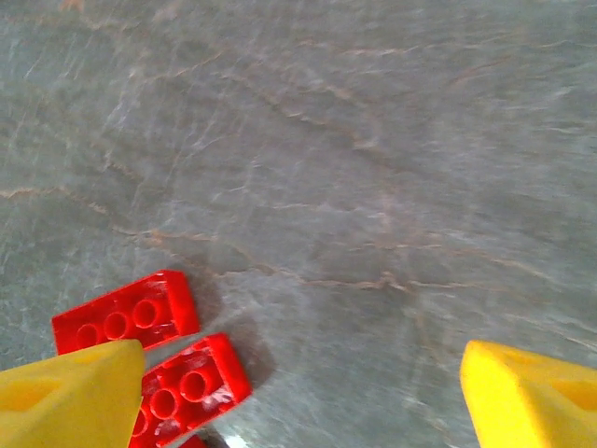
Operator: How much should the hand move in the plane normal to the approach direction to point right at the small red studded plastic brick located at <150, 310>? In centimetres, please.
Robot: 7.1 centimetres to the left / 3.9 centimetres down
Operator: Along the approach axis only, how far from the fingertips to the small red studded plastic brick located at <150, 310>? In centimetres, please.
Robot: 6.5 centimetres
